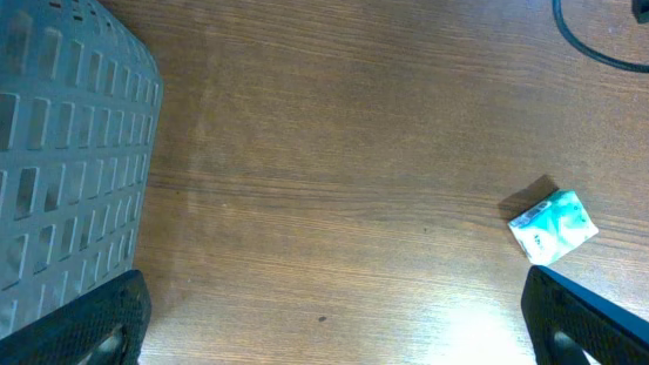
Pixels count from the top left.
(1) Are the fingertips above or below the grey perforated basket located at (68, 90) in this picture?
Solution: below
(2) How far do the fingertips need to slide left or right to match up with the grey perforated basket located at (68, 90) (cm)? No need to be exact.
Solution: left: 16
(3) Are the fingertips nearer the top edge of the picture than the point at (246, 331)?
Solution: yes
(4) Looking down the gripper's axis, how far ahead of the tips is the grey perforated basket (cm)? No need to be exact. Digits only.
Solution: 14
